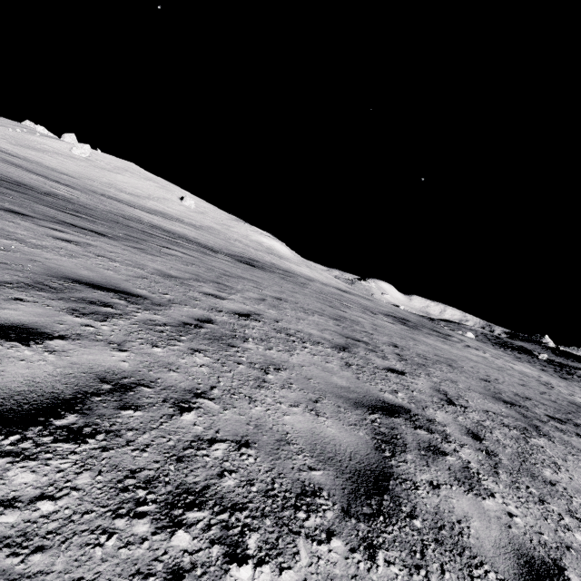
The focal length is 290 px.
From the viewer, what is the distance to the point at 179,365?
9.02ft

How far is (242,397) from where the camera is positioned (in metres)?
2.63

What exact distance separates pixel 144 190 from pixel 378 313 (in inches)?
2414

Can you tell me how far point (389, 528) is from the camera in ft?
5.82

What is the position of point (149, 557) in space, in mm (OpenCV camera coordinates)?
(-559, 1059, 1150)

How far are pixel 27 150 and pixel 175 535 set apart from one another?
72.2m

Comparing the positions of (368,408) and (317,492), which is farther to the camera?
(368,408)

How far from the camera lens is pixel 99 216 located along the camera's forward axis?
542 inches

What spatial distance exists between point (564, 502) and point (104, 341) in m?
4.90

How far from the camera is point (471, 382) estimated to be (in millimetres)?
8188

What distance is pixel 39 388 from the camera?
5.90ft

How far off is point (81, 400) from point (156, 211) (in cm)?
5075

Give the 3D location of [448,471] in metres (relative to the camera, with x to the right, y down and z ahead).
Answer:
(1.48, 1.71, 2.74)

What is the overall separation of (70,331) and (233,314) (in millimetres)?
2967

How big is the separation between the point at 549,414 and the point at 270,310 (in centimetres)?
820

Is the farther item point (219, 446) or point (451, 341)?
point (451, 341)

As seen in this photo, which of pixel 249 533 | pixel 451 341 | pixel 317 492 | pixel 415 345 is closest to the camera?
pixel 249 533

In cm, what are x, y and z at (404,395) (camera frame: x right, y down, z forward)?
(179, 165, 457)

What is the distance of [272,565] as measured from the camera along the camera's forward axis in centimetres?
130

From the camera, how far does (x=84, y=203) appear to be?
1805cm

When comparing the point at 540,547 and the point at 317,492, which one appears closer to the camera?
the point at 317,492

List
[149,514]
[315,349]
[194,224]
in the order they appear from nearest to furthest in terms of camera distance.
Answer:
[149,514] → [315,349] → [194,224]

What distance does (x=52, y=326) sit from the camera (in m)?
2.56
